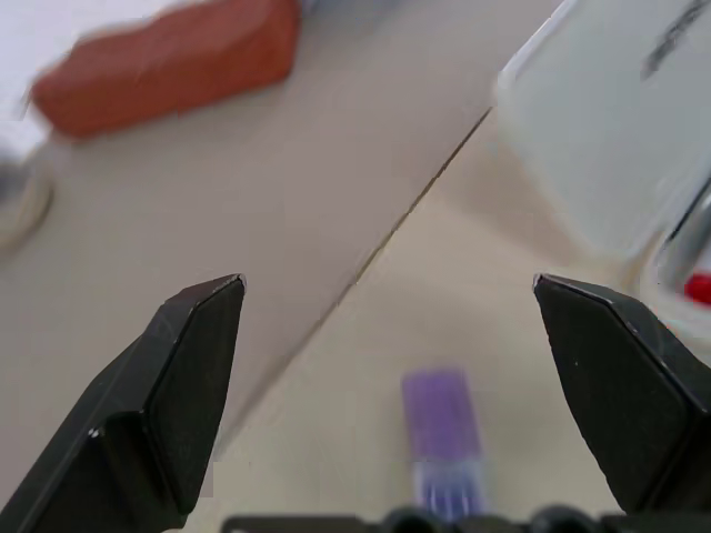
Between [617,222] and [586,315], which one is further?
[617,222]

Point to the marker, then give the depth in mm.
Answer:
(444, 439), 156 mm

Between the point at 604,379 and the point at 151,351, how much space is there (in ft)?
0.249

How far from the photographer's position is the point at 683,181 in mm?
190

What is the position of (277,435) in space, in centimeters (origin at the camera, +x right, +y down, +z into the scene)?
(-3.6, 7.8, 20.3)

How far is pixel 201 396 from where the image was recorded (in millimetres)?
75

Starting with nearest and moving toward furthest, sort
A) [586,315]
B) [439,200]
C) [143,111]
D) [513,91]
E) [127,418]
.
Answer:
[127,418] < [586,315] < [513,91] < [439,200] < [143,111]

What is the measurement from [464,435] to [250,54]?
311 millimetres

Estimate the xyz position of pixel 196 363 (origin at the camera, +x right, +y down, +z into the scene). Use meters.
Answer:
(-0.027, 0.016, 0.074)

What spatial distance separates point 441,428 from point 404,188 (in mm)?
145

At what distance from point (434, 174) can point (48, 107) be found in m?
0.340

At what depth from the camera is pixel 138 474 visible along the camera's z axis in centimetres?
6.2

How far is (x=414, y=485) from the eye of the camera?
0.534ft

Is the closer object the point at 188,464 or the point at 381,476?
the point at 188,464

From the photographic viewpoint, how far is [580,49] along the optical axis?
0.164 m

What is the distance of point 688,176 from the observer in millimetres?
191

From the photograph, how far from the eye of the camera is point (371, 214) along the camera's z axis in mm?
257

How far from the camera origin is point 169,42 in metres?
0.362
